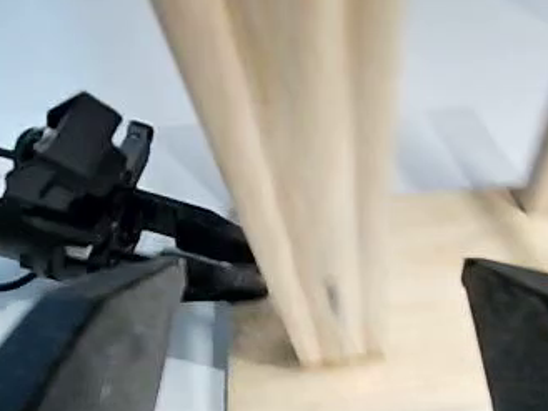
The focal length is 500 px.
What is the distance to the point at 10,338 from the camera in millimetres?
65

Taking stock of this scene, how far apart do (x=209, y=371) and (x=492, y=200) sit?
20.6 centimetres

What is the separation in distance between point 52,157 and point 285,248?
113 mm

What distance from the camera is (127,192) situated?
0.24 metres

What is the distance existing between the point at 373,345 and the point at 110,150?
14.8 centimetres

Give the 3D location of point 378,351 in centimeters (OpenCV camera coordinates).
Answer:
(5.0, 6.9, 23.1)

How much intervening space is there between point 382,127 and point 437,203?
0.21 meters

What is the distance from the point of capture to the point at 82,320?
6.7cm

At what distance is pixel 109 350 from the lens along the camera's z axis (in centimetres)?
7.1

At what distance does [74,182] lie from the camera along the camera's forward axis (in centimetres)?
22.0

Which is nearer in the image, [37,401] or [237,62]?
[37,401]

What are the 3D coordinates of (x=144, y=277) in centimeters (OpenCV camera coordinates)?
(-2.2, 1.2, 8.6)

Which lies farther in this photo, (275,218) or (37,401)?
(275,218)

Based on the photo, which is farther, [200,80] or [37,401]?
[200,80]

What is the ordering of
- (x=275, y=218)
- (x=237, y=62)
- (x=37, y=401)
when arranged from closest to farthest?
(x=37, y=401) < (x=237, y=62) < (x=275, y=218)

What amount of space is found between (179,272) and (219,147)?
39 mm

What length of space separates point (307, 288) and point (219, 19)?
104mm

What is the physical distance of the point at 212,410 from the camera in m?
0.23

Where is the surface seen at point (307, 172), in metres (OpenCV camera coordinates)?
(0.009, -0.008, 0.133)

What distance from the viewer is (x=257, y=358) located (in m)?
0.24

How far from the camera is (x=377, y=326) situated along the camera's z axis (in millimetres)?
213

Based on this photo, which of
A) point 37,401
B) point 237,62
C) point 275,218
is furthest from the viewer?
point 275,218

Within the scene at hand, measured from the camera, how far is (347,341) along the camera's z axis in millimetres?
215
